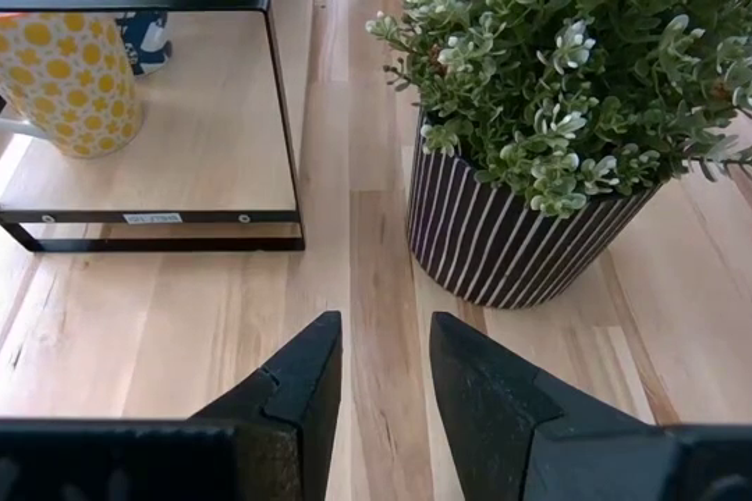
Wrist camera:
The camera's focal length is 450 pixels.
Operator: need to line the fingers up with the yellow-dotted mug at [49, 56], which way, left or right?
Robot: left
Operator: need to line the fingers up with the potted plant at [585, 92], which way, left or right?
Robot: right
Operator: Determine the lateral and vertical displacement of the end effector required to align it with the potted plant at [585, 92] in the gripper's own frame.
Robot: right 76 mm; up 55 mm
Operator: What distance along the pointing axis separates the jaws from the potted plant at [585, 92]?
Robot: 78 mm
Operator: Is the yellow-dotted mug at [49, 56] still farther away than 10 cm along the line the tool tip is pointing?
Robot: yes
